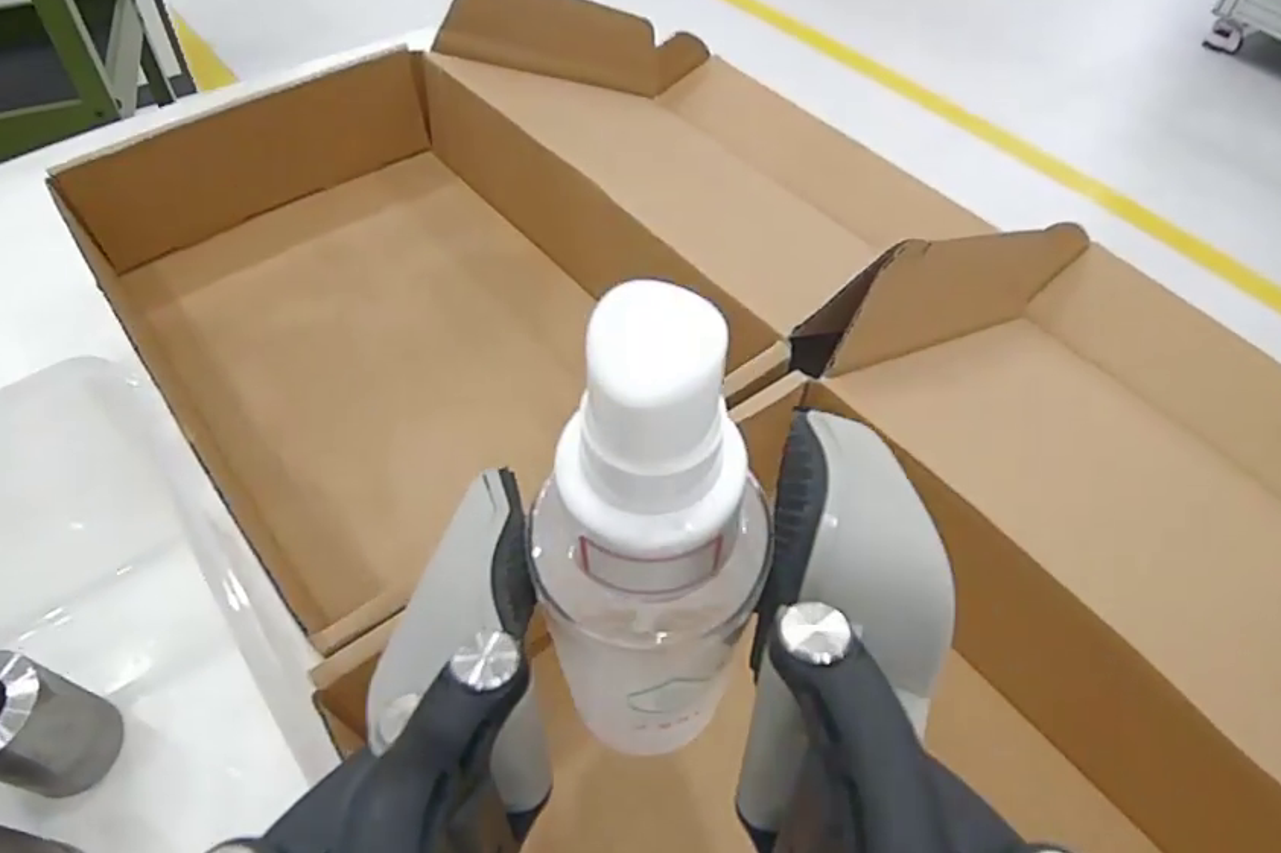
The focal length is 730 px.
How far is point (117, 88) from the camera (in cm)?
83.1
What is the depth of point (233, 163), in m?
0.394
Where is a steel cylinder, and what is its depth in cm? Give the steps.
Pixel: (17, 724)
Opposite edges: (4, 784), (42, 665)
Size in the image = √((42 - 4)² + (784 - 665)²) = 125 px
True size ≈ 4.1 cm
Depth = focal length · true size / size in the image = 730 · 4.1 / 125 = 23.9 cm
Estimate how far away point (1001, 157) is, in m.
1.568
